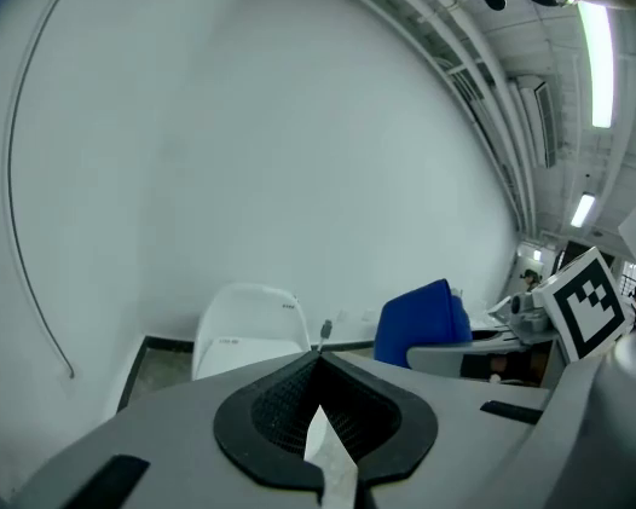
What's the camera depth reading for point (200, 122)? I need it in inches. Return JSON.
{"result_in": 23.4}
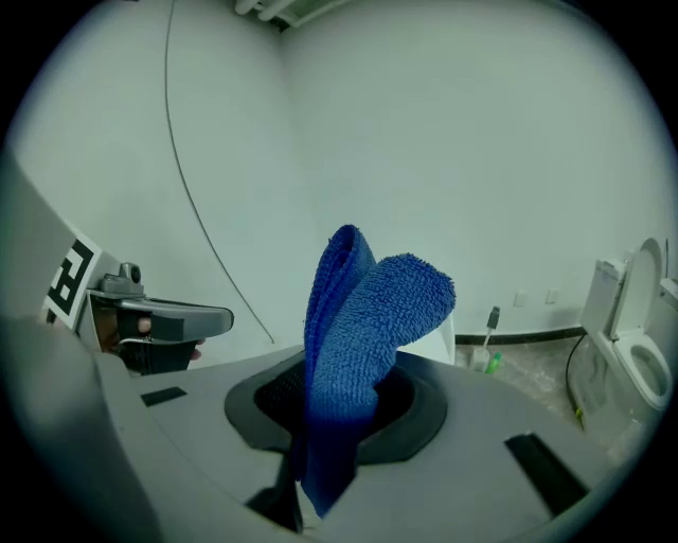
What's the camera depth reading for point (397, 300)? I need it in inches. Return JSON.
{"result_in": 2.8}
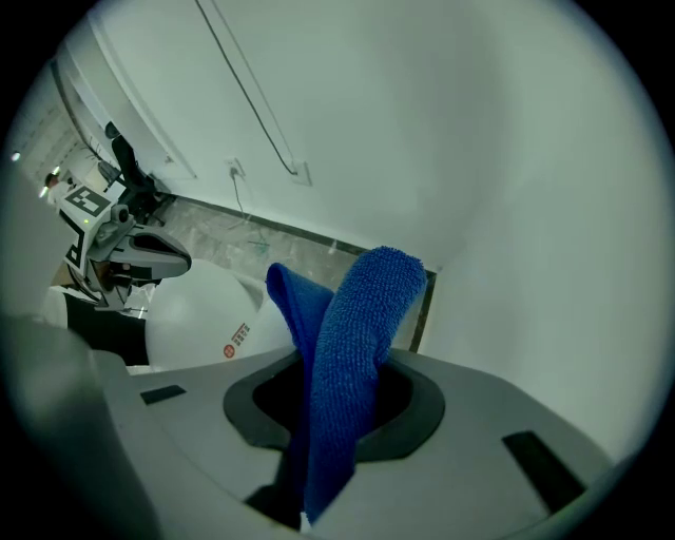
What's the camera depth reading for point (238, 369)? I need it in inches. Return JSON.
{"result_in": 2.4}
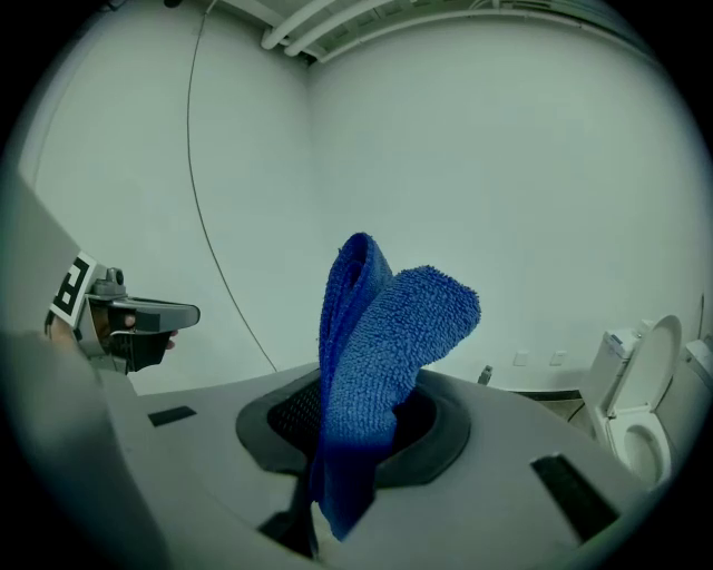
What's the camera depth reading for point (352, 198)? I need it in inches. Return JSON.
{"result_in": 41.1}
